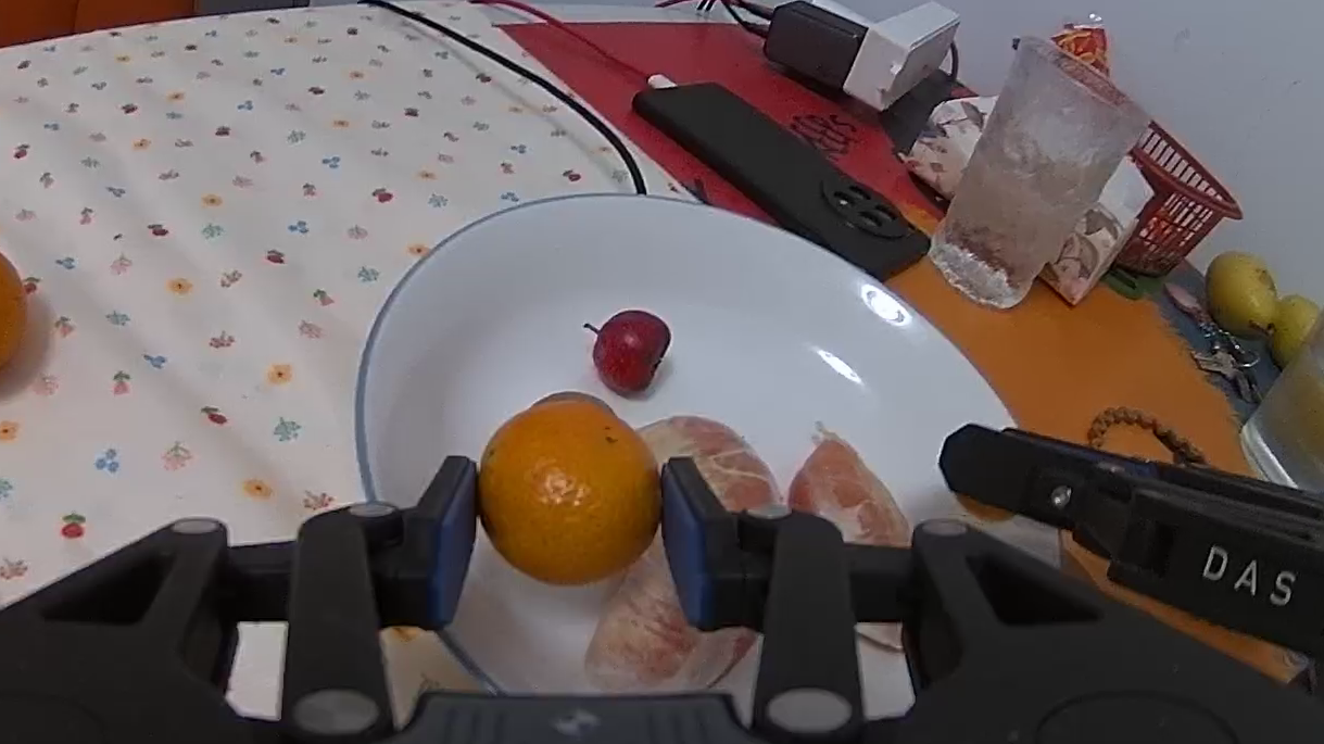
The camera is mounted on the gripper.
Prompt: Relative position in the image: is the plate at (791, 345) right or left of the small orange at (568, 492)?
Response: right

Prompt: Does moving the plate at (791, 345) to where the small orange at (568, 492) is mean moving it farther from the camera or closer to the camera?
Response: closer

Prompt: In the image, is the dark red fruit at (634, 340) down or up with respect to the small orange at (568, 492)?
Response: up

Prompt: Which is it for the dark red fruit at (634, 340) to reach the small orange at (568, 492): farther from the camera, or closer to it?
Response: closer

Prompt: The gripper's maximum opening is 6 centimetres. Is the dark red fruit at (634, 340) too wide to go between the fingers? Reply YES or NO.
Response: NO.

